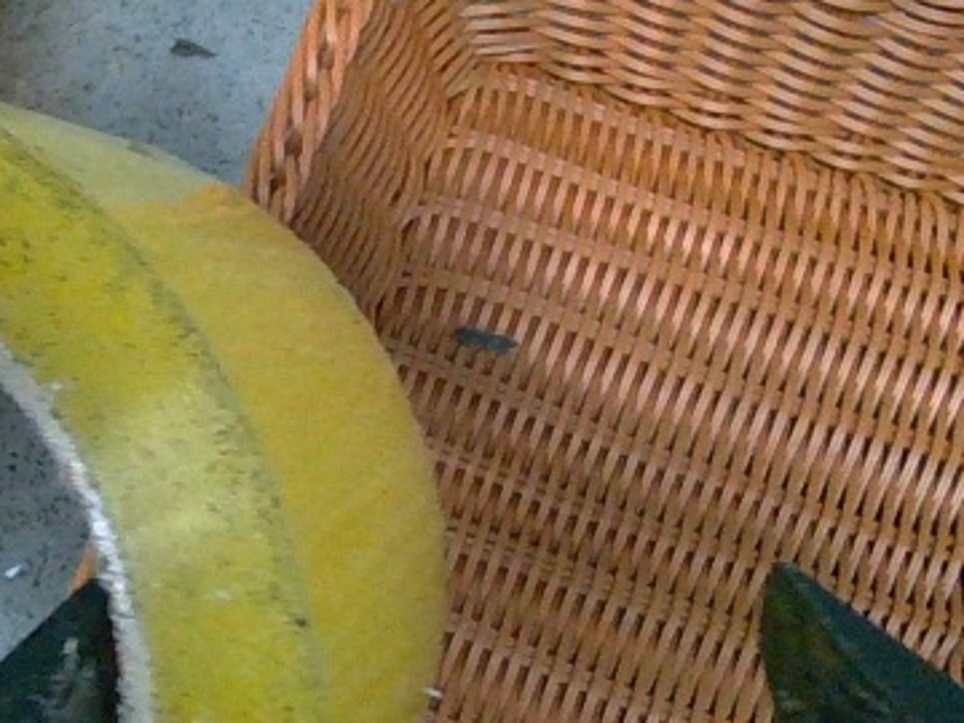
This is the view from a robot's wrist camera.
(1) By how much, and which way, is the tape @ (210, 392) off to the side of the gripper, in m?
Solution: 0.018 metres left, approximately.
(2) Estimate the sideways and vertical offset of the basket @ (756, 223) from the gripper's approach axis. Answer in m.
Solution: You'd move 0.106 metres right and 0.047 metres down.
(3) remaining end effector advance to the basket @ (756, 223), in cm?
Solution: 19.6 centimetres more.
